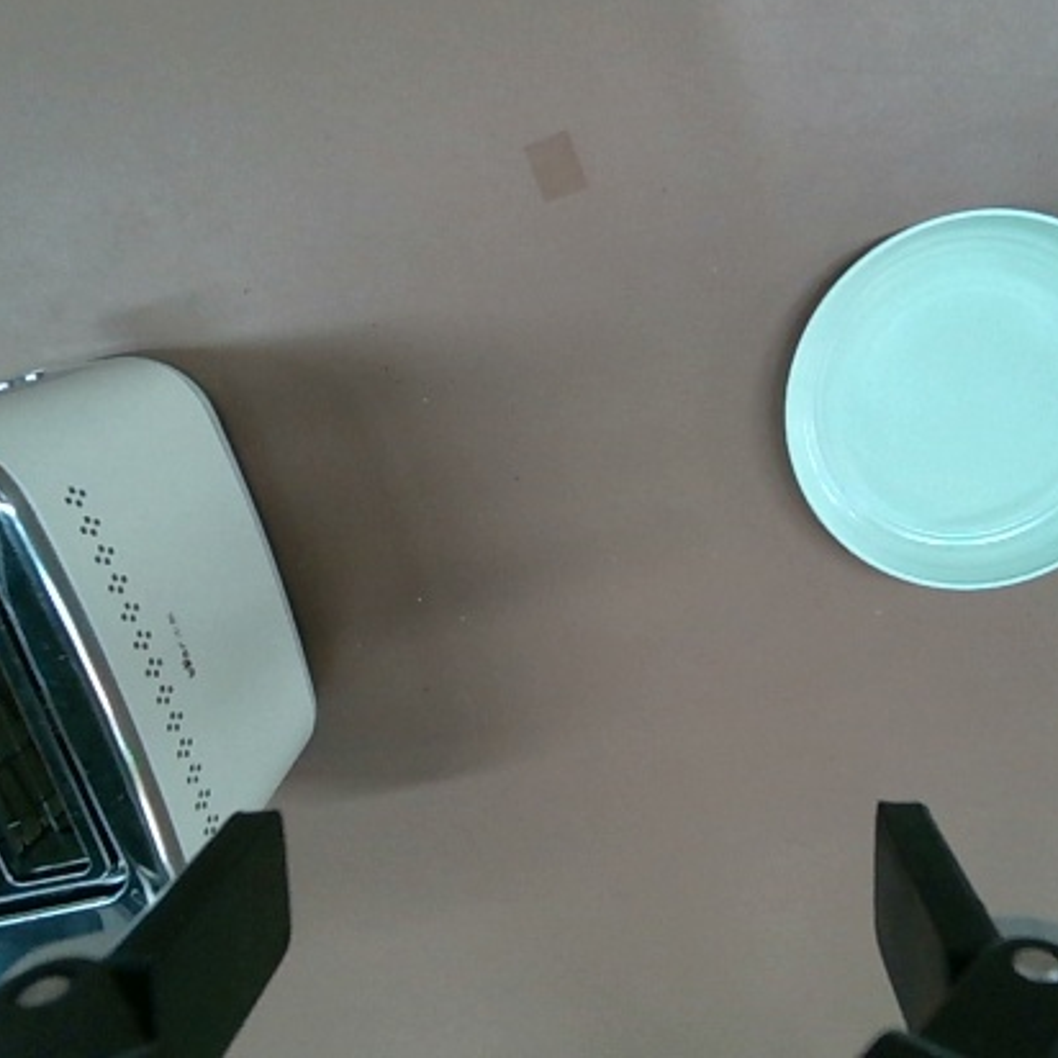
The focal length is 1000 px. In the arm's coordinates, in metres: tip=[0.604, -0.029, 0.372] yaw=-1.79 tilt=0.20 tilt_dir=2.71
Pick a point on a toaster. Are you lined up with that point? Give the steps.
Toaster: at (44, 550)
Where the gripper would land: (659, 372)
Gap right in the image ≈ -0.229 m
Gap up in the image ≈ -0.030 m
Image right, in the arm's axes = (cos(yaw), sin(yaw)) = (cos(-1.79), sin(-1.79)) = (-0.217, -0.976)
Image up, in the arm's axes = (-sin(yaw), cos(yaw)) = (0.976, -0.217)
Move = gap right × image right + gap up × image up = -0.229 × (-0.217, -0.976) + (-0.030) × (0.976, -0.217) = (0.020, 0.230) m
Goal = tip + move = (0.604, -0.029) + (0.020, 0.230) = (0.624, 0.201) m
Length of the move = √(0.020² + 0.230²) = 0.231 m
Lined up (within 0.02 m)? 0.231 ≥ 0.02, so no
